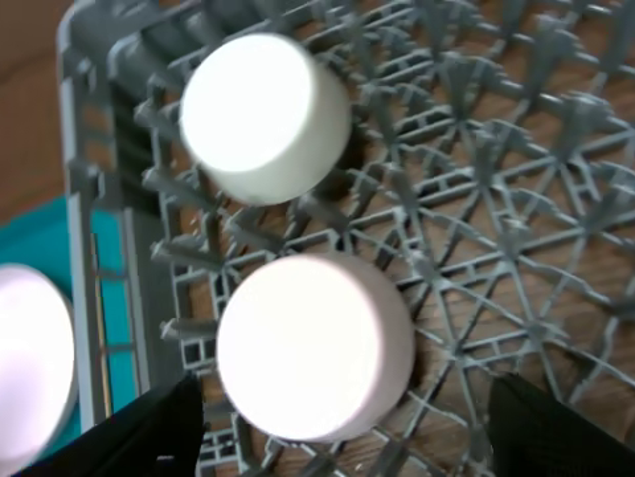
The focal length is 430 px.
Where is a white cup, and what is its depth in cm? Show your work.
Pixel: (265, 118)
Endpoints: (201, 64), (326, 174)
Apparent span = sqrt((326 - 201)^2 + (174 - 64)^2) = 167 px
Actual span: about 11.1 cm
Distance from the camera = focal length * actual span / apparent span = 430 * 11.1 / 167 = 28.6 cm
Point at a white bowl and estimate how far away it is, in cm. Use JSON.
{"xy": [0, 351], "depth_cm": 40.2}
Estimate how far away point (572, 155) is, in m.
0.281
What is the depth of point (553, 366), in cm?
26.4
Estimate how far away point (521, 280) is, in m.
0.279
